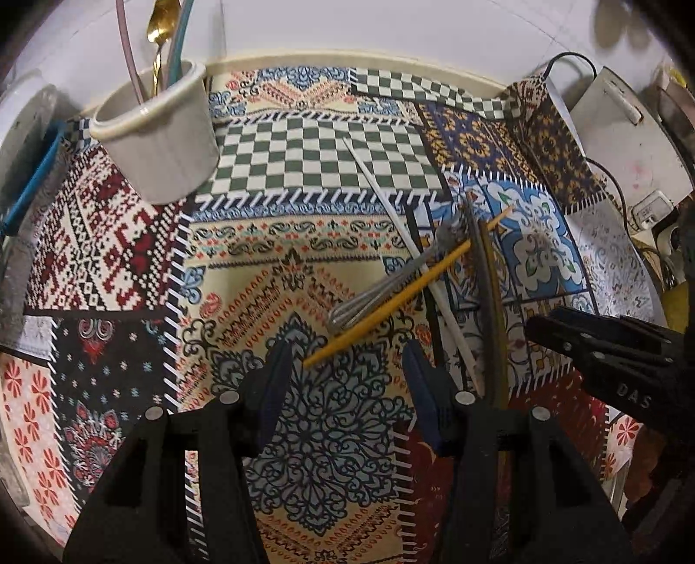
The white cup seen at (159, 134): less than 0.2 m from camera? Yes.
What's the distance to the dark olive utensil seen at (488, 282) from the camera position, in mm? 176 mm.
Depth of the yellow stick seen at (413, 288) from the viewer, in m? 0.168 m.
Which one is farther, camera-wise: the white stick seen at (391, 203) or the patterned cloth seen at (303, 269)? The white stick.
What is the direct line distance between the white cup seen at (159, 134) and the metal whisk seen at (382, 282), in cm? 17.9 cm.
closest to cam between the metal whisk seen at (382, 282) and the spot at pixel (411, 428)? The spot at pixel (411, 428).
